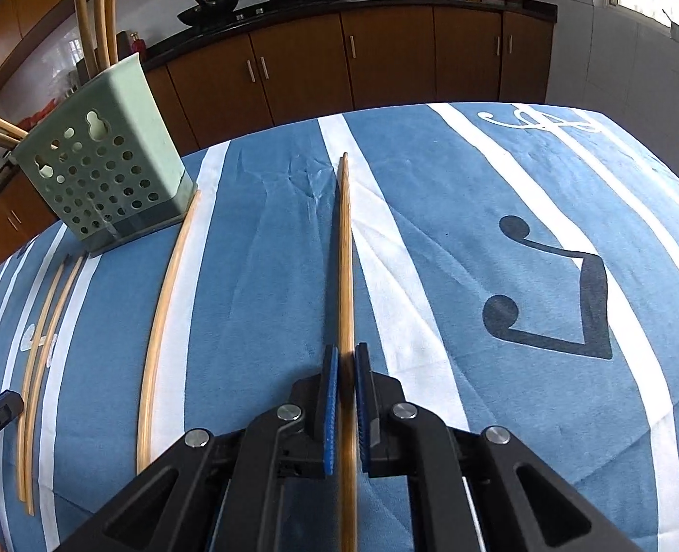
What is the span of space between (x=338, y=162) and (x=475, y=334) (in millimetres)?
176

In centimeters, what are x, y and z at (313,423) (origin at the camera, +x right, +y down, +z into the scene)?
(-0.8, 4.2, 7.8)

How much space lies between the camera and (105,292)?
0.618 feet

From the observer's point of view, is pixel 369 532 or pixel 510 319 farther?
pixel 510 319

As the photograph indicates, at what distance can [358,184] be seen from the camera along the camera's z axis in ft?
0.705

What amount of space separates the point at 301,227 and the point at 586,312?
0.605 feet

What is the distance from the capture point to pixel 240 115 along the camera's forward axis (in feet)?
3.820

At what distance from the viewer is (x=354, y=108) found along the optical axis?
48.93 inches

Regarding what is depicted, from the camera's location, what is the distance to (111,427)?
121mm

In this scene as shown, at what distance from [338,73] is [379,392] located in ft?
4.457

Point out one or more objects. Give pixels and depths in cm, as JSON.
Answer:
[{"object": "holder", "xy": [100, 177], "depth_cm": 16.9}, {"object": "loose stick", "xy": [158, 322], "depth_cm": 15.6}]

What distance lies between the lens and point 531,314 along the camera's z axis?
132mm

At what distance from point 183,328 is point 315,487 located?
0.375ft

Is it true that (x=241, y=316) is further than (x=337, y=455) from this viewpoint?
Yes

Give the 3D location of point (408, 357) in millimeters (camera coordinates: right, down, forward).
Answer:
(31, 37, 130)

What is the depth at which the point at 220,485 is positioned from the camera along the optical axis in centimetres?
6.2

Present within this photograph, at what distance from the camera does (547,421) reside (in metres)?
0.098

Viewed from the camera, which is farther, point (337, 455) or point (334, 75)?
point (334, 75)
